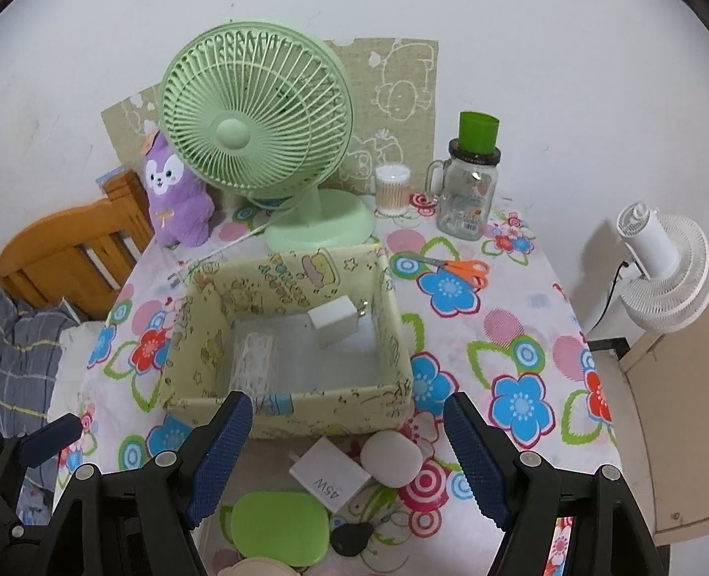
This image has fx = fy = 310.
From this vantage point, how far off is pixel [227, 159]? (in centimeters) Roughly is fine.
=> Depth: 28 centimeters.
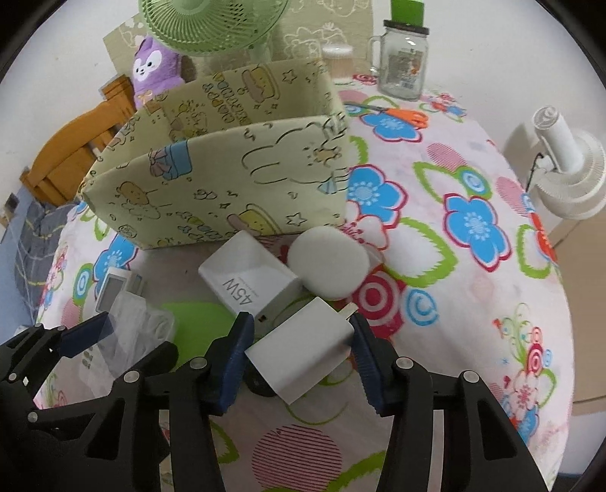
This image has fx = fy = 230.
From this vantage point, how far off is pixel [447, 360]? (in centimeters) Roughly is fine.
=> Depth: 12 centimeters.
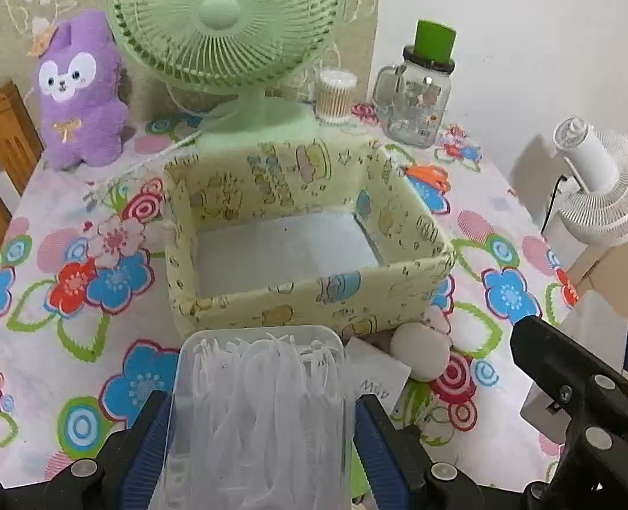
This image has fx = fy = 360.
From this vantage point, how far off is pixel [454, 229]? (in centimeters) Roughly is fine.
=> Depth: 41 centimeters.
